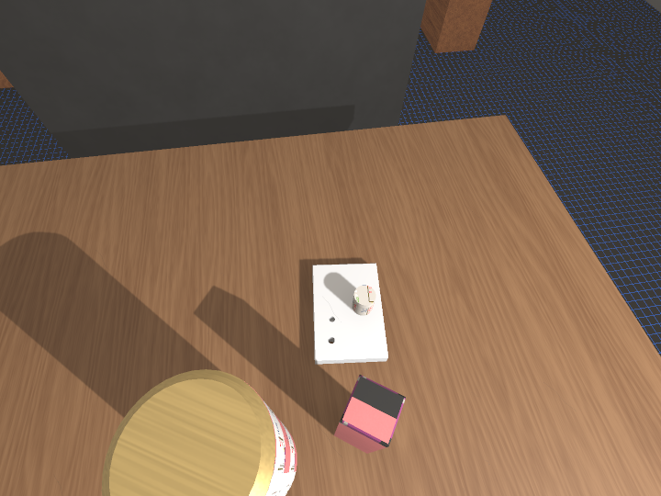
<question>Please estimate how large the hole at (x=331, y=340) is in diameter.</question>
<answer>0.5 cm</answer>
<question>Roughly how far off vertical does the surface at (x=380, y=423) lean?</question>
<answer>90 deg</answer>
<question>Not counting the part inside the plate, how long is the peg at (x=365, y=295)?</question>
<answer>2.0 cm</answer>
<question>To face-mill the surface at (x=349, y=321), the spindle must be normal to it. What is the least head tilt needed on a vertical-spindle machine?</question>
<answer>0 deg</answer>
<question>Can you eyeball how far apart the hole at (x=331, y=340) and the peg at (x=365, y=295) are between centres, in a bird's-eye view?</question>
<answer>3.5 cm</answer>
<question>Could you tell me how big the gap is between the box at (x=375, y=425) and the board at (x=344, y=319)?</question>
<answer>2.6 cm</answer>
